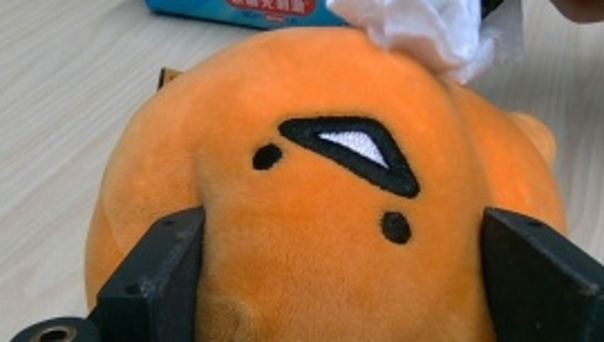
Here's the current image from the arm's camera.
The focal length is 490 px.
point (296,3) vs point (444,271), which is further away point (296,3)
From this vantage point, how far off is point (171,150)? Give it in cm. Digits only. 9.7
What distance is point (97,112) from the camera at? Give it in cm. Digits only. 26.5
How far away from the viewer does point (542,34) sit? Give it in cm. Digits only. 32.6
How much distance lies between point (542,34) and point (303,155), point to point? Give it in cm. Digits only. 29.7
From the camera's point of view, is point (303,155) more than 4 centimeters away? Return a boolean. true
